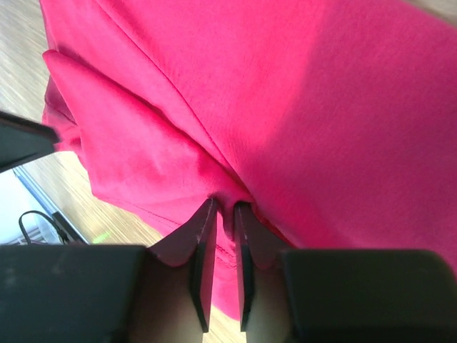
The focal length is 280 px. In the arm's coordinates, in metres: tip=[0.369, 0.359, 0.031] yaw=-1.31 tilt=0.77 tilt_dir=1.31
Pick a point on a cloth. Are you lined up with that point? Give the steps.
Cloth: pixel (308, 110)
Going straight down, the gripper lands at: (224, 204)
Error right in the image ≈ 0.036 m
Error up in the image ≈ 0.059 m
Image right, in the arm's axes = (cos(yaw), sin(yaw)) = (cos(-1.31), sin(-1.31)) = (0.258, -0.966)
Image up, in the arm's axes = (-sin(yaw), cos(yaw)) = (0.966, 0.258)
Move = error right · image right + error up · image up = 0.036 · (0.258, -0.966) + 0.059 · (0.966, 0.258) = (0.066, -0.020) m
New position = tip + move = (0.369, 0.359) + (0.066, -0.020) = (0.435, 0.339) m
Distance to move = √(0.066² + (-0.020)²) = 0.069 m
Lined up (within 0.02 m)? 0.069 ≥ 0.02, so no
